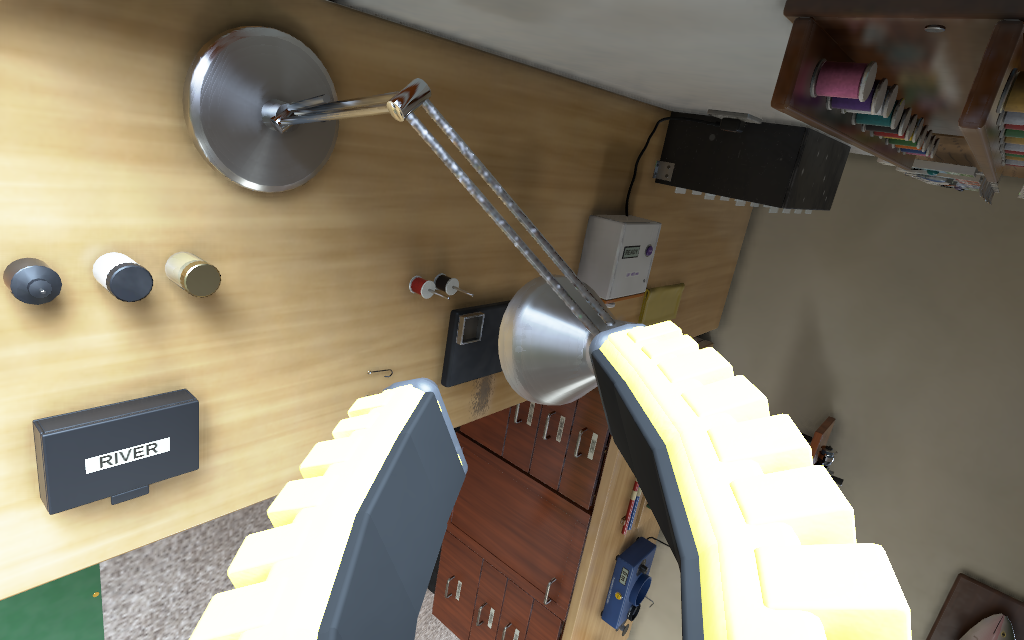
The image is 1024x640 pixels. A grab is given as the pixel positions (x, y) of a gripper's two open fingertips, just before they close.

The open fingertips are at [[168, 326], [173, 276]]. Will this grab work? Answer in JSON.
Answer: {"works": false, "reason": "finger_hits_object"}

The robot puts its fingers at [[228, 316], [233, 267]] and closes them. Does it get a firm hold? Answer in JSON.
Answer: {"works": false, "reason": "misses"}

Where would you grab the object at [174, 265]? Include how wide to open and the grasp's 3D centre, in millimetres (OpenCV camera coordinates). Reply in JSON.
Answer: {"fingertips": [[171, 294], [207, 251]], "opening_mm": 57, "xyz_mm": [-339, -50, 608]}

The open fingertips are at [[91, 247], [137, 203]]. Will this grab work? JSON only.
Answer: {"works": false, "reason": "misses"}

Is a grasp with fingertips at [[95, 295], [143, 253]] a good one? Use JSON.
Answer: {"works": true}

